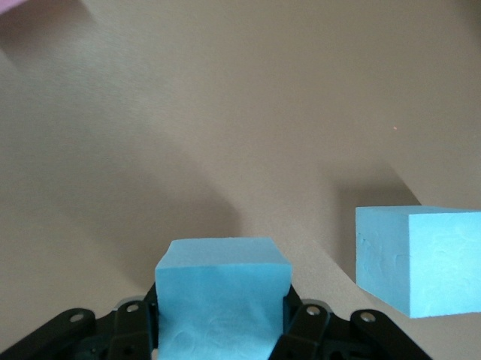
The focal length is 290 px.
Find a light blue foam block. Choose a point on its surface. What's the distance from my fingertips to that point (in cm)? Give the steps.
Where the fingertips would meet: at (224, 293), depth ≈ 16.4 cm
Light blue foam block: at (222, 288), depth ≈ 12.3 cm
Forward = object depth - fingertip depth = 12.3 - 16.4 = -4.1 cm
Right of the fingertips ≈ 0.2 cm
Down from the fingertips ≈ -1.8 cm
Distance = sqrt(forward^2 + right^2 + down^2) = sqrt((-4.1)^2 + 0.2^2 + (-1.8)^2) = 4.5 cm
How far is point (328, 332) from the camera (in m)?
0.107
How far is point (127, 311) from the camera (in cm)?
11.2
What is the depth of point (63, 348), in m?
0.098
